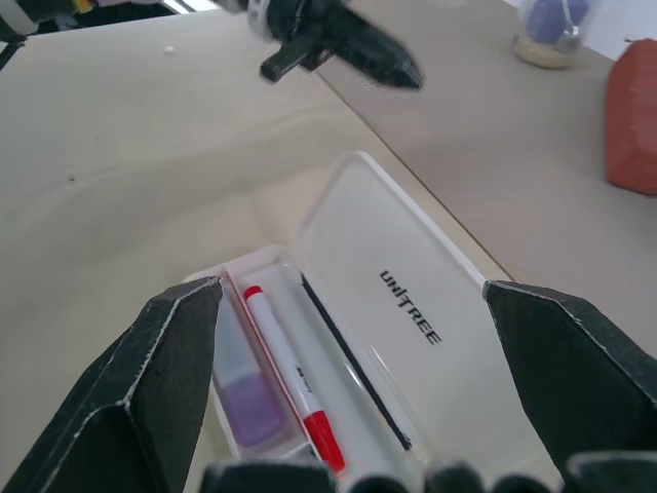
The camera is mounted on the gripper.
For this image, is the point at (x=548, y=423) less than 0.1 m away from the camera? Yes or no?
Yes
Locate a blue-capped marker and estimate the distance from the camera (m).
I can't see the blue-capped marker here.
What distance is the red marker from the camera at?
0.25 m, roughly.
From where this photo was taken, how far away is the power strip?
I don't see any power strip in this image.
